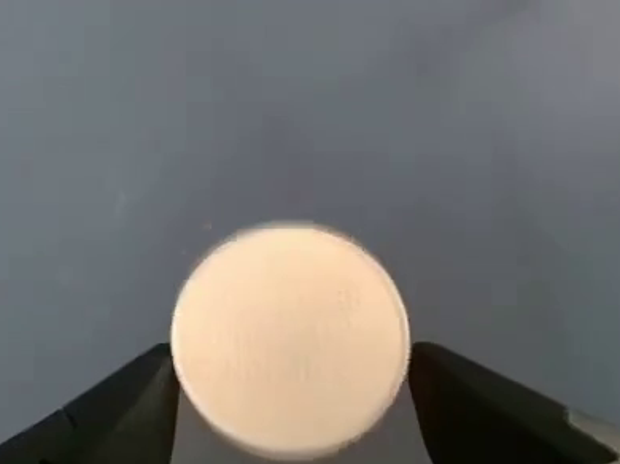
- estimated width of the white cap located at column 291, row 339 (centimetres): 4
